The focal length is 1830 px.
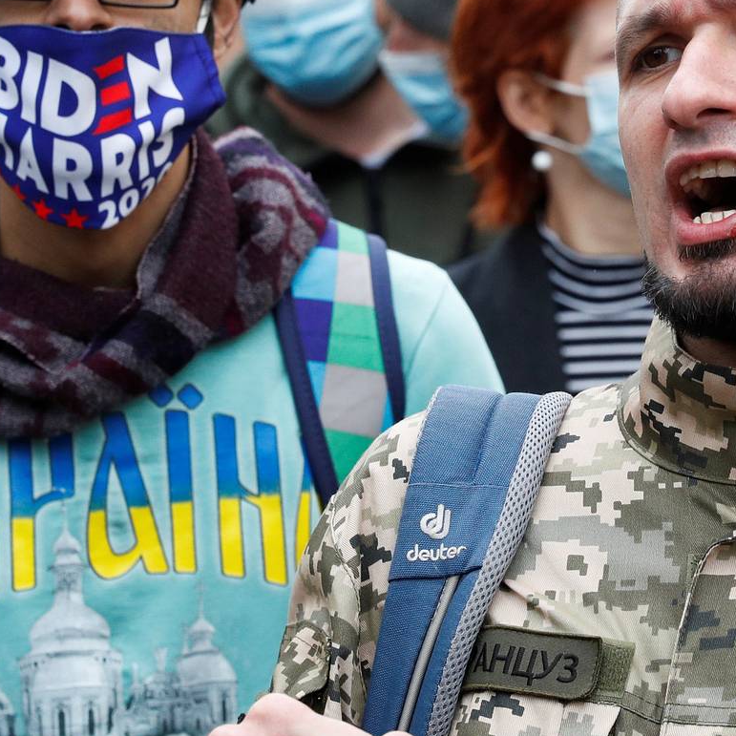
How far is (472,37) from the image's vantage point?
444 centimetres

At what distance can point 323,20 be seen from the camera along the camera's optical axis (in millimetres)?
5685

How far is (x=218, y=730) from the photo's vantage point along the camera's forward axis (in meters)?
2.01

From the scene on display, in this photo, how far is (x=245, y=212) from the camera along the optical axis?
10.8 ft

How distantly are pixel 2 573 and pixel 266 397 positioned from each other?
52cm

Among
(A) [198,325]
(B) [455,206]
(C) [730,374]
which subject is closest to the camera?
(C) [730,374]

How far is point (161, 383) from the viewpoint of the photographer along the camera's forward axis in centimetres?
308

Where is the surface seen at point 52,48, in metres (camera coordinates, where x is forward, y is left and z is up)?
(3.11, 0.54, 0.54)

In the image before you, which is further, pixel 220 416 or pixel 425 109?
pixel 425 109

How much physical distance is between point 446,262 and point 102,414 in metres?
1.92

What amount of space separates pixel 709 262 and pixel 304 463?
1024mm

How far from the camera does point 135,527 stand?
9.93ft

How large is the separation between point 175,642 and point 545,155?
6.21 ft

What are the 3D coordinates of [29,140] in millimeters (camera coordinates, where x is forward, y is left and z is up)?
(3109, 576, 386)

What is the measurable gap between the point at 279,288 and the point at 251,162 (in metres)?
0.35

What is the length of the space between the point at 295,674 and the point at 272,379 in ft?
3.03

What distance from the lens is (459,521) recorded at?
2.27 metres

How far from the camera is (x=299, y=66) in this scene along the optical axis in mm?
5580

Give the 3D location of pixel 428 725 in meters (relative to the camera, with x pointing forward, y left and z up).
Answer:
(2.19, -0.07, -0.43)

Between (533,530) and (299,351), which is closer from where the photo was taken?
(533,530)

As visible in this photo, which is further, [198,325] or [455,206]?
[455,206]

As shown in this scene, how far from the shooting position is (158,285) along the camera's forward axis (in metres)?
3.13

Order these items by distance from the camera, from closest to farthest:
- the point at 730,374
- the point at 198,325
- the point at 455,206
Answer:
the point at 730,374 → the point at 198,325 → the point at 455,206
